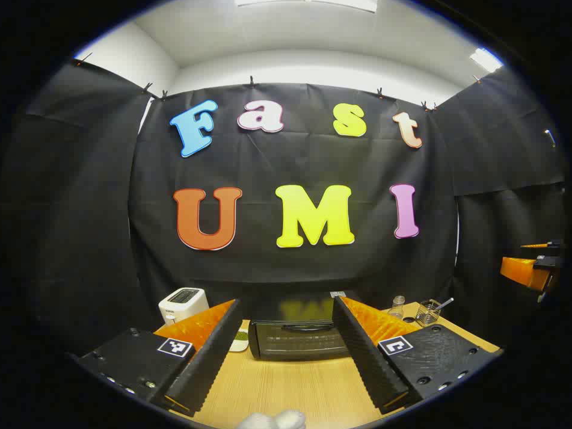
| the black electric oven @ (x=299, y=336) distance from lens | 411 mm |
| the spot at pixel (x=213, y=160)–the black electric oven @ (x=299, y=336) distance | 873 mm |
| closer to camera (the spot at pixel (x=390, y=166) vs the small white dish @ (x=239, y=344)) | the small white dish @ (x=239, y=344) |
| depth of the spot at pixel (x=262, y=120) | 870 mm |
| the spot at pixel (x=305, y=359)-the white toaster @ (x=182, y=303) closer to camera | the spot at pixel (x=305, y=359) |
| estimated depth of the spot at pixel (x=433, y=272) | 836 mm |
